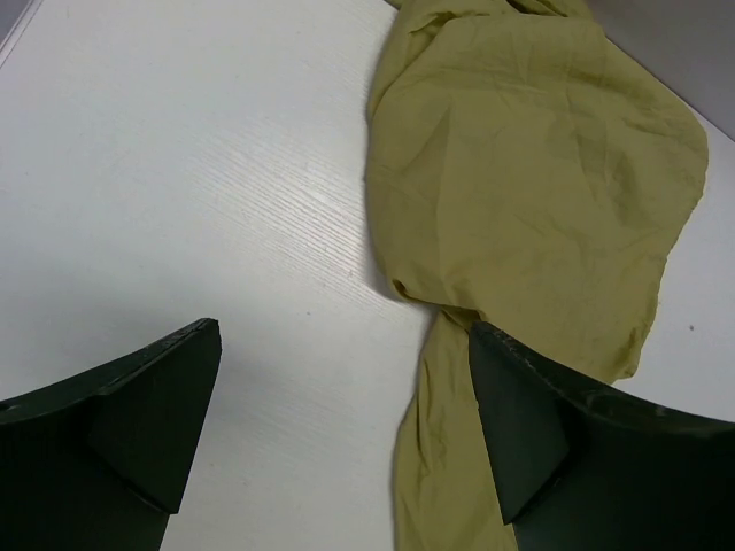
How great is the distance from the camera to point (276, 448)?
1.328 ft

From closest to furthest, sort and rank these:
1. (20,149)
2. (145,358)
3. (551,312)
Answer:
(145,358) < (20,149) < (551,312)

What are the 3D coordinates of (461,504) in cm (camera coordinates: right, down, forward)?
(10.1, 22.1, 44.1)

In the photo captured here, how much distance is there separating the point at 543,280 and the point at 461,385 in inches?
4.91

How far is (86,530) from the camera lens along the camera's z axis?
8.1cm

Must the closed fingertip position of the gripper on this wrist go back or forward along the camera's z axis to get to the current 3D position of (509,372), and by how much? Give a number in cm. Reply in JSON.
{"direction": "back", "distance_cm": 4.2}

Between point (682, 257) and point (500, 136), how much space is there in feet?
0.913

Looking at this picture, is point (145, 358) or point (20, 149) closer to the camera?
point (145, 358)

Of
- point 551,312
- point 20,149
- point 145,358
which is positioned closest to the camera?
point 145,358

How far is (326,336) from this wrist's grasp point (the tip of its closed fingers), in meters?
0.266

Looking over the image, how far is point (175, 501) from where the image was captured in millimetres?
115

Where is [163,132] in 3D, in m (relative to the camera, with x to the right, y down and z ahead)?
(-0.164, -0.124, 0.376)

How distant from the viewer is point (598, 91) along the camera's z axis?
413 mm

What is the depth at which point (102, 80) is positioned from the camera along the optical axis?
0.365 m

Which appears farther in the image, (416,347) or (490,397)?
(416,347)

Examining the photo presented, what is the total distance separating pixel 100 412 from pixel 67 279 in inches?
13.32

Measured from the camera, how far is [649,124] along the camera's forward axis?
42.9cm

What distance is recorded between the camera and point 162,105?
376mm

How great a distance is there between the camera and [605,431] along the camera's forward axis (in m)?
0.066

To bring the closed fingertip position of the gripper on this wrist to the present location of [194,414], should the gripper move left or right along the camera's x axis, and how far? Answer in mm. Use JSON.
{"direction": "left", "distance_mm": 41}

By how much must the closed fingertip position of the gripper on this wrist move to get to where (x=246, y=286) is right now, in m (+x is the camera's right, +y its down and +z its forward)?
(-0.093, -0.011, 0.245)

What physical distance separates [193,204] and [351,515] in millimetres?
319

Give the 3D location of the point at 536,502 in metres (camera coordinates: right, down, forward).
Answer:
(0.037, 0.046, 0.092)

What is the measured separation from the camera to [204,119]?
0.384 metres

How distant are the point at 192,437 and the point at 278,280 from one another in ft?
0.915

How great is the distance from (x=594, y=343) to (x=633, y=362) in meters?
0.061

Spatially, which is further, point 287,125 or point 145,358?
point 287,125
